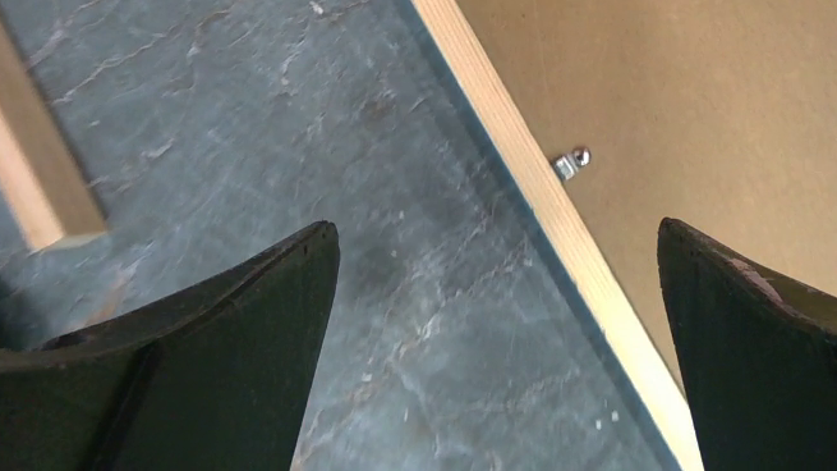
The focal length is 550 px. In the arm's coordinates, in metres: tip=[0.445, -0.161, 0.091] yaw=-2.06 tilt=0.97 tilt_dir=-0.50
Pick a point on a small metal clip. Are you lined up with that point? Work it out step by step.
Small metal clip: pixel (571, 160)
Where the gripper would land if lowered vertically: (495, 228)
Error right in the image ≈ 0.030 m
Error up in the image ≈ 0.026 m
Image right, in the arm's axes = (cos(yaw), sin(yaw)) = (cos(-2.06), sin(-2.06)) = (-0.470, -0.883)
Image up, in the arm's axes = (-sin(yaw), cos(yaw)) = (0.883, -0.470)
Move = error right · image right + error up · image up = 0.030 · (-0.470, -0.883) + 0.026 · (0.883, -0.470) = (0.009, -0.039) m
New position = tip + move = (0.445, -0.161) + (0.009, -0.039) = (0.454, -0.200) m
Length of the move = √(0.009² + (-0.039)²) = 0.040 m
Lined up (within 0.02 m)? 0.040 ≥ 0.02, so no
